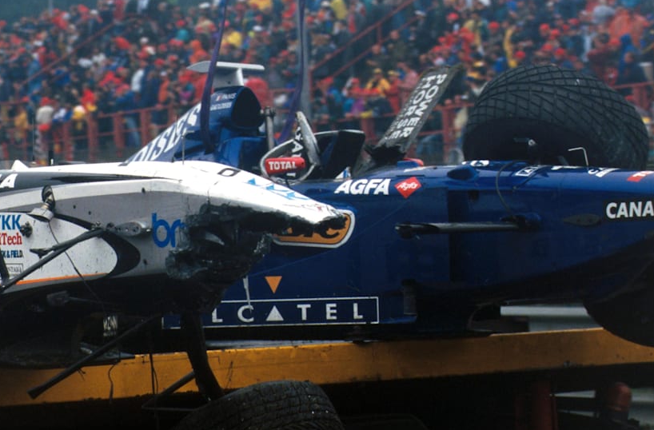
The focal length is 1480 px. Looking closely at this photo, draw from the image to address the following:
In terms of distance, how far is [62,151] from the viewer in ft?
71.5

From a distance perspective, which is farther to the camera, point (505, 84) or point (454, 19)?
point (454, 19)

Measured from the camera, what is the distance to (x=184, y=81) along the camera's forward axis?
22.1 meters

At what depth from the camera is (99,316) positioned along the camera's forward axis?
487 cm

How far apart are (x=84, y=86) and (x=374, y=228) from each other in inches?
804

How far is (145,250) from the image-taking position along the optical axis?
15.1 ft

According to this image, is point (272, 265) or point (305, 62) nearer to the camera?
point (272, 265)

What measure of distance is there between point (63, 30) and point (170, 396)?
28665 millimetres

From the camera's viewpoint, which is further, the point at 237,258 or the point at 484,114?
the point at 484,114

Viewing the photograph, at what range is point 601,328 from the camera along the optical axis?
6456mm

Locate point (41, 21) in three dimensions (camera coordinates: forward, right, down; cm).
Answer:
(3544, -689, -468)

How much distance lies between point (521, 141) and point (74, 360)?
2.57 meters

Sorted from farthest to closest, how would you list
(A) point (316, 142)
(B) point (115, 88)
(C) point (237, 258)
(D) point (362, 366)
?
(B) point (115, 88)
(A) point (316, 142)
(D) point (362, 366)
(C) point (237, 258)

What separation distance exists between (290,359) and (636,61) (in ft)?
38.5

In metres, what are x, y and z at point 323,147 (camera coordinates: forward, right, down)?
(6.64, -0.02, -0.30)

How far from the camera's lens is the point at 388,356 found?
556 centimetres

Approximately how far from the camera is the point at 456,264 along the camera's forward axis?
6.08 meters

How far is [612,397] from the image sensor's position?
6.32 meters

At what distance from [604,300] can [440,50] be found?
14.1m

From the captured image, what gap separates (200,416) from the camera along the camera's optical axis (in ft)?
14.3

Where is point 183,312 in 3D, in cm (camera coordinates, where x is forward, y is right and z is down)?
(458, -44, 30)

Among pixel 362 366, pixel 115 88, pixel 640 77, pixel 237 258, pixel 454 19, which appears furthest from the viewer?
pixel 115 88

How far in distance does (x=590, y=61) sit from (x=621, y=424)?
11132mm
